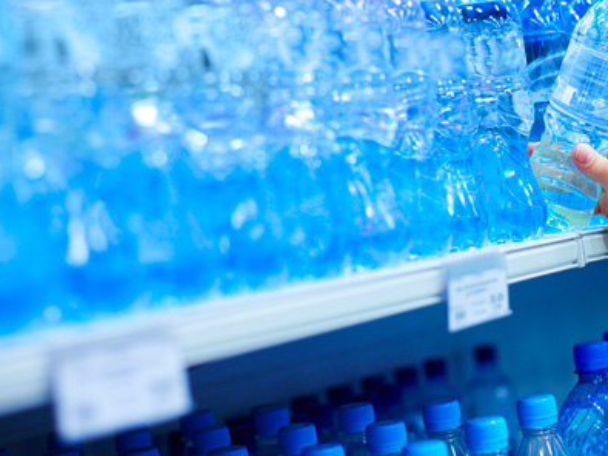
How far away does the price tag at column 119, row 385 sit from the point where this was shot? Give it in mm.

714 mm or so.

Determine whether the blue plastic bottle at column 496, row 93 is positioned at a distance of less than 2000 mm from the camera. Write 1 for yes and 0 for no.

1

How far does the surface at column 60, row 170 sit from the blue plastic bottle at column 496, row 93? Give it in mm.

approx 362 mm

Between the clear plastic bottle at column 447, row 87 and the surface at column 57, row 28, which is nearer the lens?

The surface at column 57, row 28, by the look of it.

